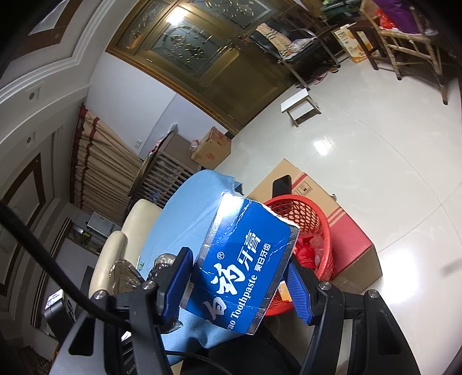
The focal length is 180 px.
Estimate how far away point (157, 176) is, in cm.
234.7
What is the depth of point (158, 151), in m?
2.071
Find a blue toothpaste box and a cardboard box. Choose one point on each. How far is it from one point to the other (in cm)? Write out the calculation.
Blue toothpaste box: at (244, 255), depth ≈ 10.1 cm
Cardboard box: at (214, 147), depth ≈ 231.6 cm
Offset in the image plane ≈ 82.7 cm
Depth offset = 231.6 - 10.1 = 221.5 cm
Total distance = sqrt(offset in the image plane^2 + depth offset^2) = sqrt(82.7^2 + 221.5^2) = 236.4 cm
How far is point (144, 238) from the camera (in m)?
1.094
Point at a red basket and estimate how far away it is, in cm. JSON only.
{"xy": [297, 208], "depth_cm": 35.7}
